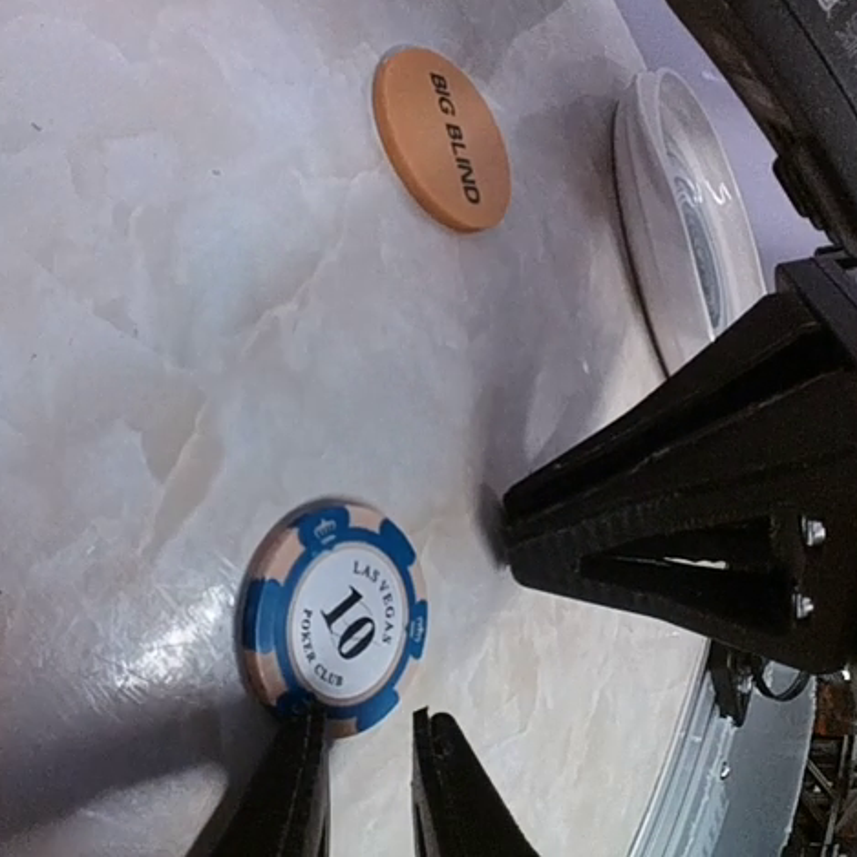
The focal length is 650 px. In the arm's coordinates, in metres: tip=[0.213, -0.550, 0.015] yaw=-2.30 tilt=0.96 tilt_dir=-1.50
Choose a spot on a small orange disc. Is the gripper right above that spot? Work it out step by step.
Small orange disc: pixel (437, 125)
Where the gripper would land: (339, 730)
Error right in the image ≈ 0.031 m
Error up in the image ≈ 0.126 m
Image right, in the arm's axes = (cos(yaw), sin(yaw)) = (cos(-2.30), sin(-2.30)) = (-0.666, -0.746)
Image up, in the arm's axes = (-sin(yaw), cos(yaw)) = (0.746, -0.666)
Move = error right · image right + error up · image up = 0.031 · (-0.666, -0.746) + 0.126 · (0.746, -0.666) = (0.073, -0.107) m
Target = tip + move = (0.213, -0.550) + (0.073, -0.107) = (0.286, -0.657) m
Distance to move = √(0.073² + (-0.107)²) = 0.130 m
Lined up (within 0.02 m)? 0.130 ≥ 0.02, so no
